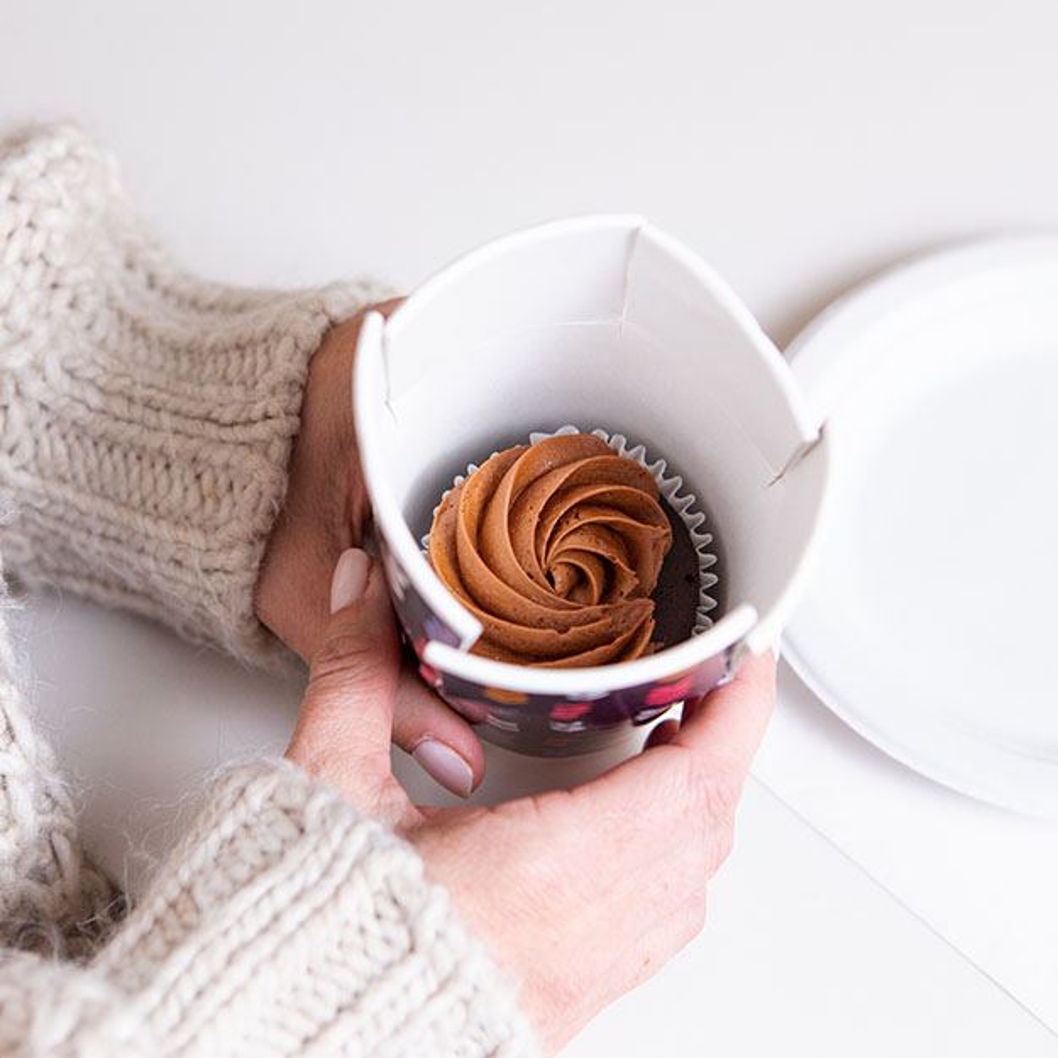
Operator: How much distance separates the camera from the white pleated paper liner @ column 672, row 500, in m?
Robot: 0.497m
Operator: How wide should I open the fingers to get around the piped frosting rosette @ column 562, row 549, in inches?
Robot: 2.7in
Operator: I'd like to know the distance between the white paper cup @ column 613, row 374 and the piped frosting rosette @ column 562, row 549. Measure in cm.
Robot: 4.4cm
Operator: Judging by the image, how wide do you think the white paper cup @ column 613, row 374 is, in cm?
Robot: 11.4cm
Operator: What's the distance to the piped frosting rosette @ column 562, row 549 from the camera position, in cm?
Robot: 48.8cm
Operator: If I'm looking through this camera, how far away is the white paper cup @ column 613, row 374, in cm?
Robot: 48.5cm
